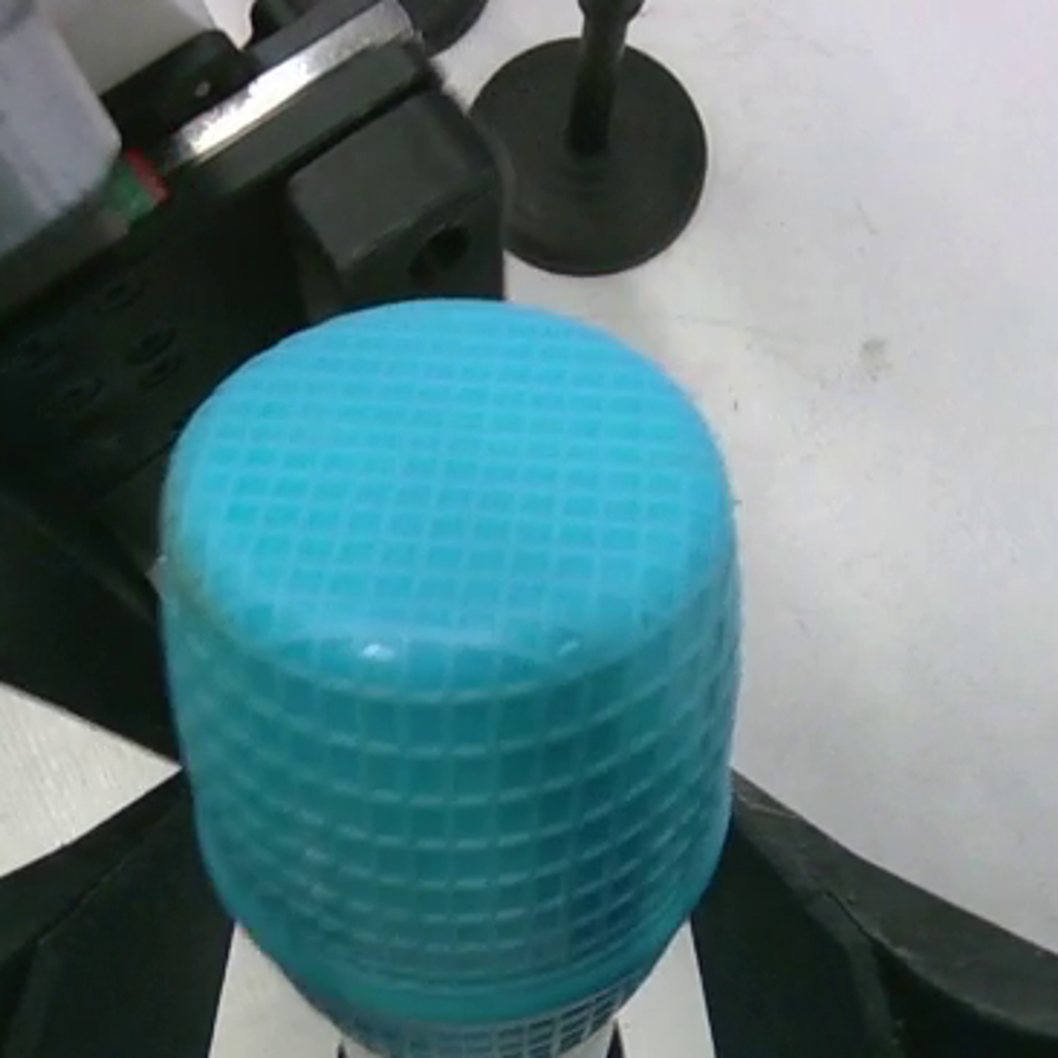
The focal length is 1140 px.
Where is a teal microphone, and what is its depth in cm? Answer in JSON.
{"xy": [449, 579], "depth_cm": 7.4}
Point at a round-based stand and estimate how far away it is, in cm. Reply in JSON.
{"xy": [591, 215], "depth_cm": 49.6}
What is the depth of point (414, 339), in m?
0.09
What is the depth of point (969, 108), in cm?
52.2
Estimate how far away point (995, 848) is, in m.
0.47
